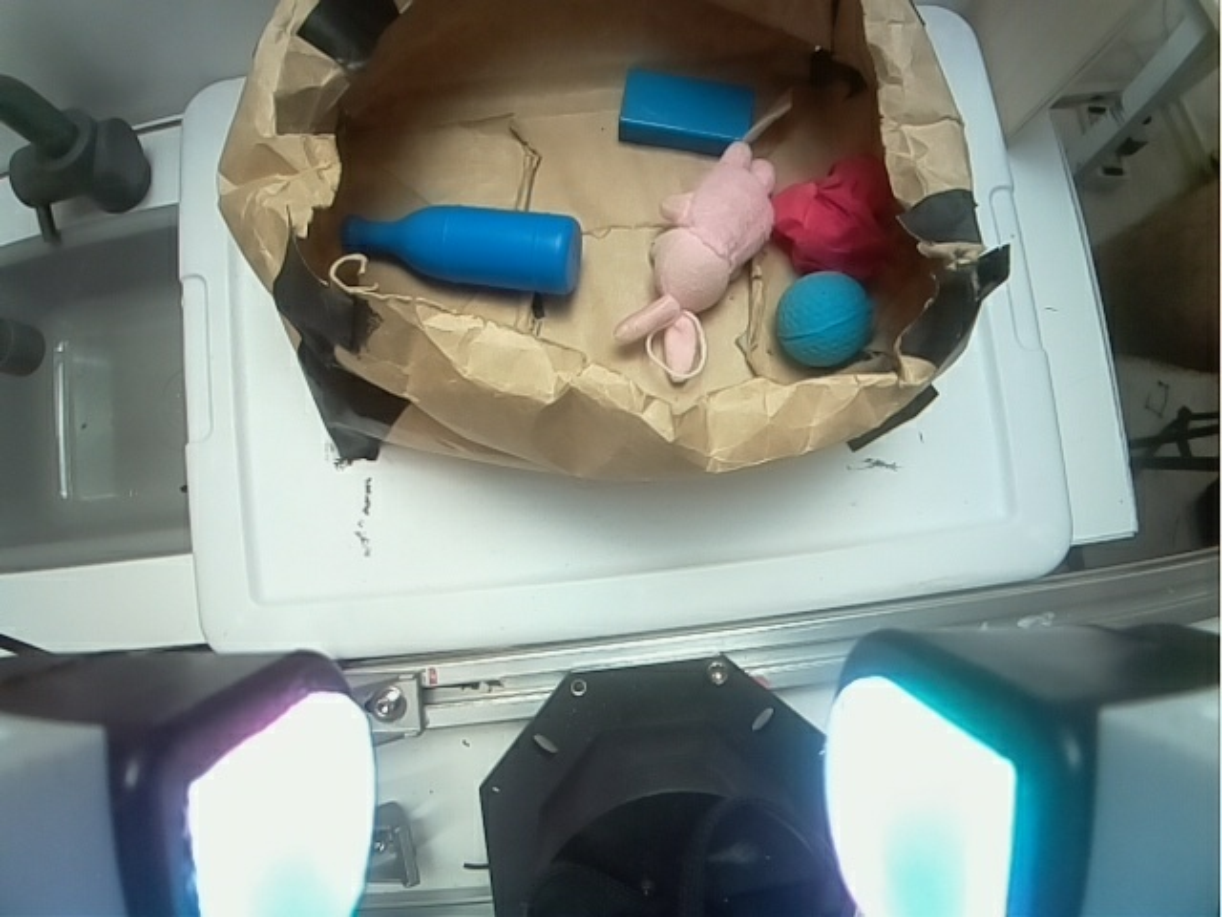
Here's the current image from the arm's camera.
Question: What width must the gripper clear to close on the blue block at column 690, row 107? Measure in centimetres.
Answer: 3.5 centimetres

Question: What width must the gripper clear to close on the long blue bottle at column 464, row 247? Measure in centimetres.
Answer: 3.4 centimetres

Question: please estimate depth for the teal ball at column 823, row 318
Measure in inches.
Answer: 10.1 inches

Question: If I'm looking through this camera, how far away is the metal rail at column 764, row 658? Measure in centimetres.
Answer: 27.6 centimetres

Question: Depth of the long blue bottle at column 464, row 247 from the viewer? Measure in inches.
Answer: 10.6 inches

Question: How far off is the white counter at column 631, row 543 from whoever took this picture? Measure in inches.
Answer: 11.0 inches

